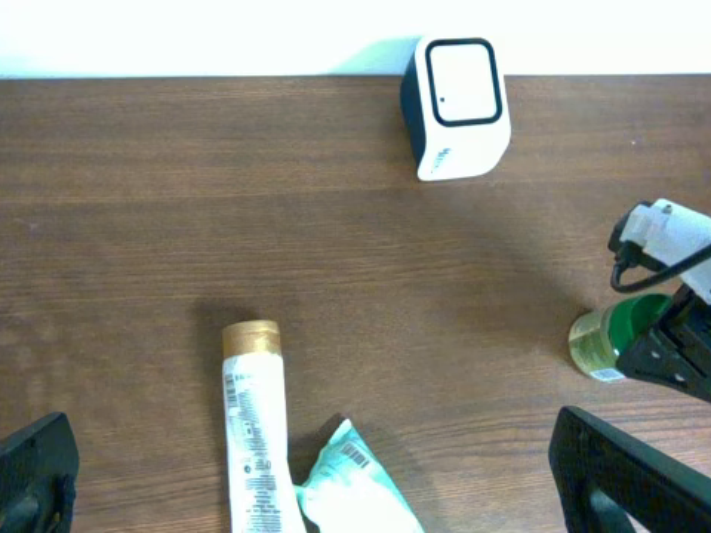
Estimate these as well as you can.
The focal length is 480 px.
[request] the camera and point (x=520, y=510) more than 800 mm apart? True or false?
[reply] false
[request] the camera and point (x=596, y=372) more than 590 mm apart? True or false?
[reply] false
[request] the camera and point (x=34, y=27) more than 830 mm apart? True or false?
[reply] false
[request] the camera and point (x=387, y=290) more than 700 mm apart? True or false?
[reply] false
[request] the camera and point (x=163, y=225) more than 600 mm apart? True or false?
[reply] false
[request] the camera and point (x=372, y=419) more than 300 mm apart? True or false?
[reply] true
